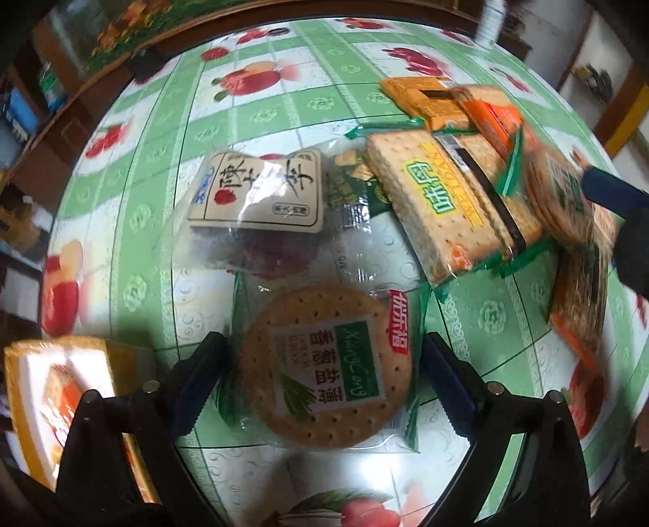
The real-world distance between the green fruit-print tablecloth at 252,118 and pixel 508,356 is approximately 245 mm.
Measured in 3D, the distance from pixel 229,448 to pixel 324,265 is 109 mm.
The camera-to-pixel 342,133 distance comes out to 160 mm.
